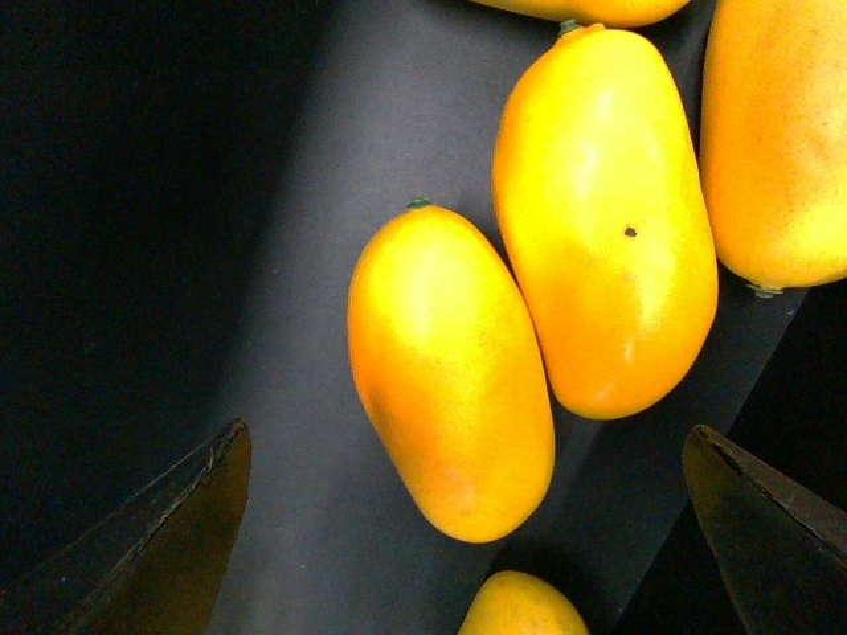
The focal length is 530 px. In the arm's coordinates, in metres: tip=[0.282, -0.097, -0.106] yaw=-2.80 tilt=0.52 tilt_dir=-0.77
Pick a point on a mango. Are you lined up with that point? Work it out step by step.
Mango: pixel (450, 369)
Where the gripper would land: (494, 395)
Error right in the image ≈ -0.012 m
Error up in the image ≈ 0.008 m
Image right, in the arm's axes = (cos(yaw), sin(yaw)) = (cos(-2.80), sin(-2.80)) = (-0.942, -0.335)
Image up, in the arm's axes = (-sin(yaw), cos(yaw)) = (0.335, -0.942)
Move = error right · image right + error up · image up = -0.012 · (-0.942, -0.335) + 0.008 · (0.335, -0.942) = (0.014, -0.004) m
Goal = tip + move = (0.282, -0.097) + (0.014, -0.004) = (0.296, -0.101) m
Length of the move = √(0.014² + (-0.004)²) = 0.015 m
Lined up (within 0.02 m)? 0.015 < 0.02, so yes
